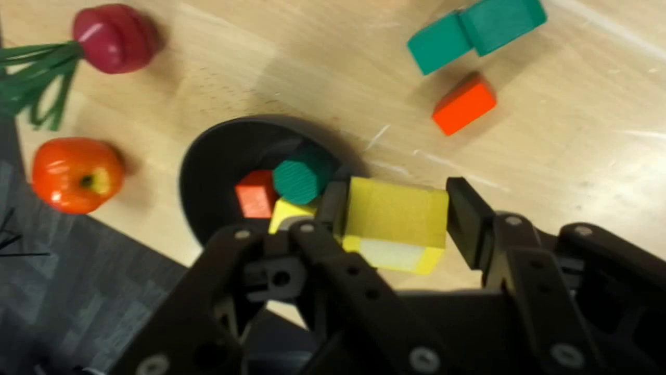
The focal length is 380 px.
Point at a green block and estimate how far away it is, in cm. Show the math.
Location: (438, 45)
Endpoints: (430, 24), (451, 61)
Apparent size = sqrt((451 - 430)^2 + (61 - 24)^2) = 43 px
Actual size: about 2.4 cm
Depth = focal length * actual size / apparent size = 380 * 2.4 / 43 = 21.2 cm
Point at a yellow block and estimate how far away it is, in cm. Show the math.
Location: (396, 212)
Endpoints: (389, 268), (402, 185)
Apparent size = sqrt((402 - 389)^2 + (268 - 185)^2) = 84 px
Actual size: about 3.5 cm
Depth = focal length * actual size / apparent size = 380 * 3.5 / 84 = 15.8 cm
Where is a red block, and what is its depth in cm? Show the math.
Location: (255, 191)
Endpoints: (251, 172), (262, 218)
Apparent size = sqrt((262 - 251)^2 + (218 - 172)^2) = 47 px
Actual size: about 4.1 cm
Depth = focal length * actual size / apparent size = 380 * 4.1 / 47 = 33.1 cm
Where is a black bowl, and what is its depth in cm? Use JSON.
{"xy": [246, 145], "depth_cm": 32.4}
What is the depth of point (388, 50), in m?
0.270
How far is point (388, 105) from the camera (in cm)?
28.9
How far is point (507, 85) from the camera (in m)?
0.256
